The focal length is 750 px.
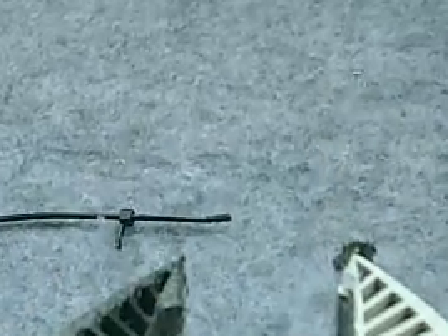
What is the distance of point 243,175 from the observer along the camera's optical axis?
0.824ft

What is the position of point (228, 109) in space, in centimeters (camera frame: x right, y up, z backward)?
(0.1, 2.1, -26.5)

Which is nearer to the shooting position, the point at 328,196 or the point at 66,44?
the point at 328,196

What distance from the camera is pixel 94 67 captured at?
0.28 meters

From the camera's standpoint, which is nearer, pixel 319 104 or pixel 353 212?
pixel 353 212

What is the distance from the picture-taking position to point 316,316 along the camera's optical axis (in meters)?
0.22

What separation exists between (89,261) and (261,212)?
59mm

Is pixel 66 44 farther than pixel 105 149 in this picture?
Yes

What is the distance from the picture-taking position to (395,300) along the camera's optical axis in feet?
0.40

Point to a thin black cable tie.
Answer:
(126, 217)

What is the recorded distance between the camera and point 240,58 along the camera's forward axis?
274mm

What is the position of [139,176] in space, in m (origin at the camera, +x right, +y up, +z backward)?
(-0.029, -0.003, -0.258)

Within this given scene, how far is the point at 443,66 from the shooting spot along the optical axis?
25.6 centimetres

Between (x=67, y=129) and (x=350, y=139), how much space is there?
10.1 cm

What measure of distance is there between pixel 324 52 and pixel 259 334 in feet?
0.34

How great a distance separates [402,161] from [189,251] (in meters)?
0.07

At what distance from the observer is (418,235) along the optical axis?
231 millimetres

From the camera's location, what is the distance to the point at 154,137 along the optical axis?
10.43 inches
